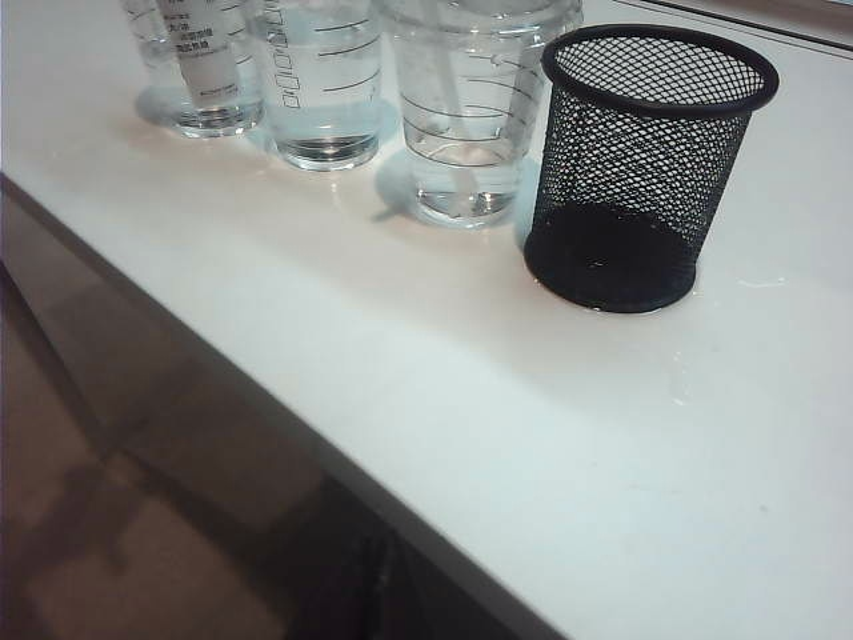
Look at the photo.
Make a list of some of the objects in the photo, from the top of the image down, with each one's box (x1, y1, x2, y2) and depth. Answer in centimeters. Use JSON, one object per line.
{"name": "clear measuring cup", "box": [380, 0, 581, 227], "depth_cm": 26.6}
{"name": "clear measuring cup", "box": [252, 0, 381, 171], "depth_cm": 31.8}
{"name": "clear measuring cup", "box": [121, 0, 261, 137], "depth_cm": 36.0}
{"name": "black mesh pen holder", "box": [524, 25, 778, 312], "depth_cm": 22.5}

